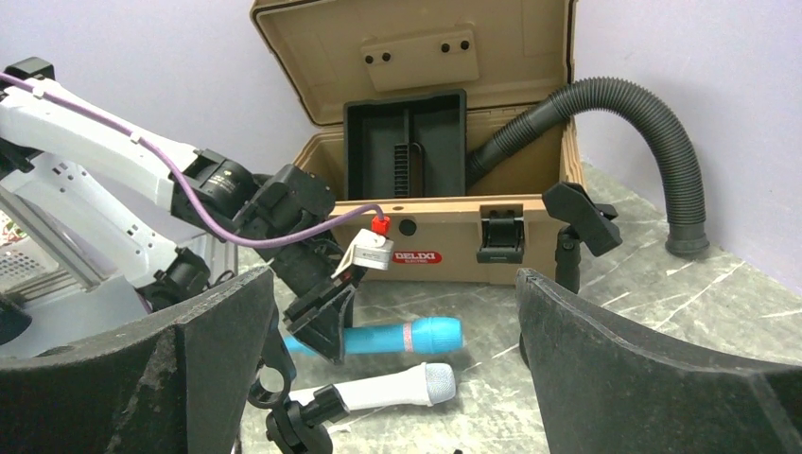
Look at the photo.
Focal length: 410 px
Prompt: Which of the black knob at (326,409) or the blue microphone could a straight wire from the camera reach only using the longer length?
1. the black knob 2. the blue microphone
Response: 2.

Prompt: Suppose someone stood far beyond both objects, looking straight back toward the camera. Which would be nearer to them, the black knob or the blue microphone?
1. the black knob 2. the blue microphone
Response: 2.

